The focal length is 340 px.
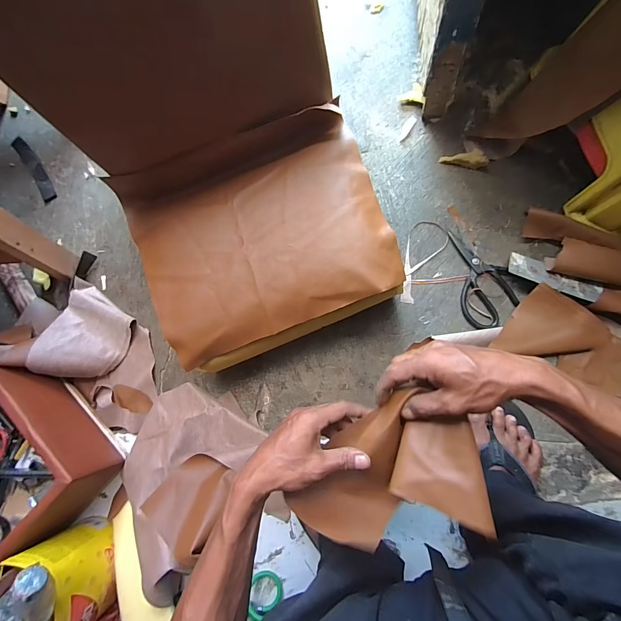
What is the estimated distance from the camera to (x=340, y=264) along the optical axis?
1.635 feet

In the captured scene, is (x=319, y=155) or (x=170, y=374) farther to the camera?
(x=170, y=374)

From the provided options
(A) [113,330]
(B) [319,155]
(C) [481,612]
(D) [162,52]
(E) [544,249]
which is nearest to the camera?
(C) [481,612]

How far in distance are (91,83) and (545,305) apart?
2.326 feet

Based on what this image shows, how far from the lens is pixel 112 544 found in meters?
0.57

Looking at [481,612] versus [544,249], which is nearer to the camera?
[481,612]

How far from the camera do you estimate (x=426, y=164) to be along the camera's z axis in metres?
0.64

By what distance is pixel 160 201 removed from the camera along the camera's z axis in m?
0.55

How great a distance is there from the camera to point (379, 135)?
65.5 cm

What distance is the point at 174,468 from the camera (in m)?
0.57

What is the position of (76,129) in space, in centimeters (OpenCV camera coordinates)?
(-30.0, -23.1, 43.5)

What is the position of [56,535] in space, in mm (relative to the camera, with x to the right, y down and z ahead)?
(-408, 361, 548)

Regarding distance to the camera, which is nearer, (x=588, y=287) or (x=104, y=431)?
(x=588, y=287)

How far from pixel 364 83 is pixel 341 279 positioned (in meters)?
0.44

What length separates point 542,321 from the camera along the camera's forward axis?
1.833 ft

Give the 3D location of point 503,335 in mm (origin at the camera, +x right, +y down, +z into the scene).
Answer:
(319, 41, 569)

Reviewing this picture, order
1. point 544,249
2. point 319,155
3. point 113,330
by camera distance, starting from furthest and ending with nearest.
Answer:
point 113,330
point 544,249
point 319,155

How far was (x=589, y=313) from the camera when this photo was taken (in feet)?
1.78

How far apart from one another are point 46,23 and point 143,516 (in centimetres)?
65.6

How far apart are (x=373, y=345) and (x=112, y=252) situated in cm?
54.9

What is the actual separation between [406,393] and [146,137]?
48.4cm

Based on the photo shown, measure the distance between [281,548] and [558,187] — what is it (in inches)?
30.44

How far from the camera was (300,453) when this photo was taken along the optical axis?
0.36 metres
